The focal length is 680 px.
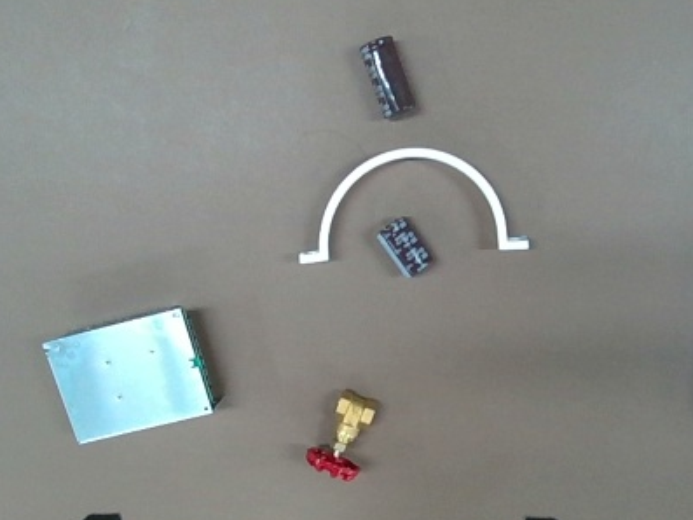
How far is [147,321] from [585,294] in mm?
390

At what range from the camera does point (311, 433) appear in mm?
635

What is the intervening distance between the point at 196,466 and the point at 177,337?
0.14m

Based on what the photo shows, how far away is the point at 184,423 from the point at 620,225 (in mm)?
441

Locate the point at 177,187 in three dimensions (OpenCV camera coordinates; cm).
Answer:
(-15.0, -6.4, 61.0)

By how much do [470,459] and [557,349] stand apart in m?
0.13

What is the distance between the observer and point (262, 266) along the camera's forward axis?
2.020 feet

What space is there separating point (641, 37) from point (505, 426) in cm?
36.2

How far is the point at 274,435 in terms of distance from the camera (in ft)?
2.09

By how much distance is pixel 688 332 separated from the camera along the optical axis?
0.60 metres

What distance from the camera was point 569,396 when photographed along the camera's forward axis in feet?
2.03

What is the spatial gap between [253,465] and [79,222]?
0.28 meters

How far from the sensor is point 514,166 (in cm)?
59.2

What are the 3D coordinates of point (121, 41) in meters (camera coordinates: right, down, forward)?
(-0.193, -0.187, 0.594)

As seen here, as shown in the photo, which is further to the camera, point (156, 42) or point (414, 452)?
point (414, 452)

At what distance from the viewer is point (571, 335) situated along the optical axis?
2.002 ft

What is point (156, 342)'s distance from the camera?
59.2 cm

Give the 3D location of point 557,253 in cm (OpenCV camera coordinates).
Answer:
(18.9, -0.5, 60.1)

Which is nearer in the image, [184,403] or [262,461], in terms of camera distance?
[184,403]

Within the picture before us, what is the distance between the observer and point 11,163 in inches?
24.16

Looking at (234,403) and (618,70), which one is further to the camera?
(234,403)
